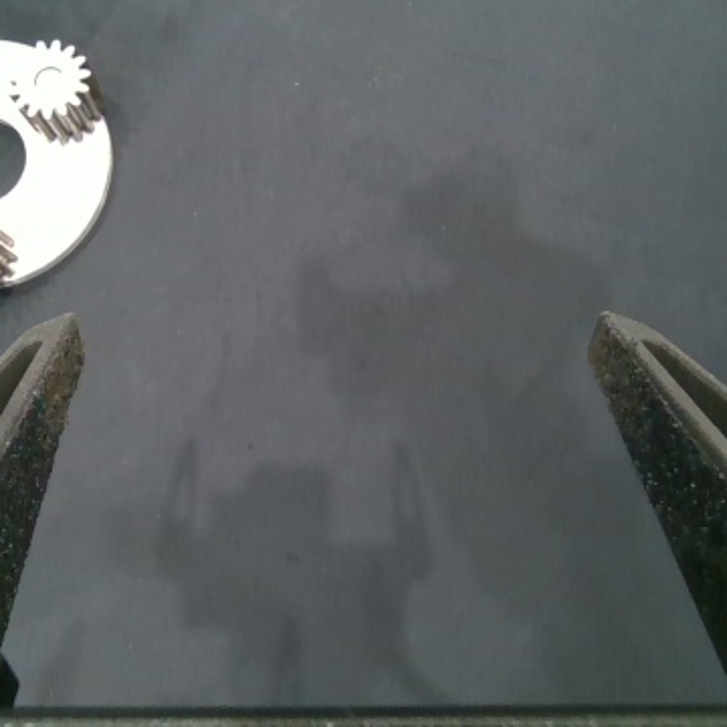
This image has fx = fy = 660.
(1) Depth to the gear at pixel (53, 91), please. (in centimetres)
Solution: I'd say 33.0 centimetres.
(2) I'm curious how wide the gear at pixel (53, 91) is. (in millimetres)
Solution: About 40 millimetres.
